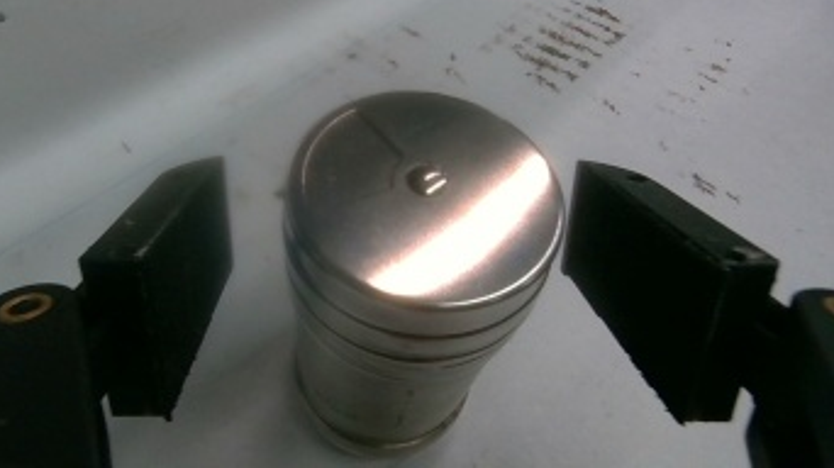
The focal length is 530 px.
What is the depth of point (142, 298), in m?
0.069
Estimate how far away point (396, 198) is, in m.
0.074
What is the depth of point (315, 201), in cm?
7.3
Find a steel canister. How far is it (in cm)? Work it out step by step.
Pixel: (427, 213)
Edge pixels: (288, 273), (545, 273)
Apparent span = 545 - 288 = 257 px
Actual span ~ 3.5 cm
Distance = focal length * actual span / apparent span = 530 * 3.5 / 257 = 7.2 cm
